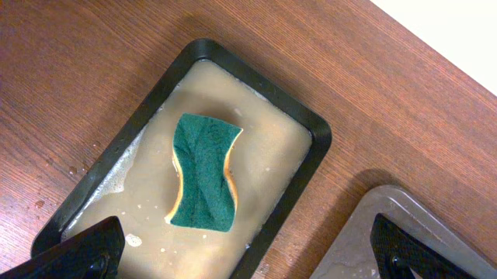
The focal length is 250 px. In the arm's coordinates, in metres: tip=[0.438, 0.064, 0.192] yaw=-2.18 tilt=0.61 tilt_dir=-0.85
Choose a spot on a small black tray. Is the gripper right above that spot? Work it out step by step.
Small black tray: pixel (203, 49)
Going straight down, the gripper lands at: (220, 194)
Error right in the picture ≈ -0.024 m
Error up in the picture ≈ 0.158 m
Picture right, in the arm's axes = (cos(yaw), sin(yaw)) = (cos(-2.18), sin(-2.18)) = (-0.572, -0.820)
Picture up, in the arm's axes = (-sin(yaw), cos(yaw)) = (0.820, -0.572)
Move = error right × picture right + error up × picture up = -0.024 × (-0.572, -0.820) + 0.158 × (0.820, -0.572) = (0.143, -0.071) m
Target = tip + move = (0.438, 0.064) + (0.143, -0.071) = (0.581, -0.007) m
Distance to move = √(0.143² + (-0.071)²) = 0.160 m
Lined up (within 0.02 m)? 0.160 ≥ 0.02, so no
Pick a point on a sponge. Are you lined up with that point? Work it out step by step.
Sponge: pixel (204, 209)
Going straight down, the gripper lands at: (220, 194)
Error right in the picture ≈ -0.016 m
Error up in the picture ≈ -0.015 m
Picture right, in the arm's axes = (cos(yaw), sin(yaw)) = (cos(-2.18), sin(-2.18)) = (-0.572, -0.820)
Picture up, in the arm's axes = (-sin(yaw), cos(yaw)) = (0.820, -0.572)
Move = error right × picture right + error up × picture up = -0.016 × (-0.572, -0.820) + (-0.015) × (0.820, -0.572) = (-0.003, 0.022) m
Target = tip + move = (0.438, 0.064) + (-0.003, 0.022) = (0.435, 0.086) m
Distance to move = √((-0.003)² + 0.022²) = 0.022 m
Lined up (within 0.02 m)? 0.022 ≥ 0.02, so no
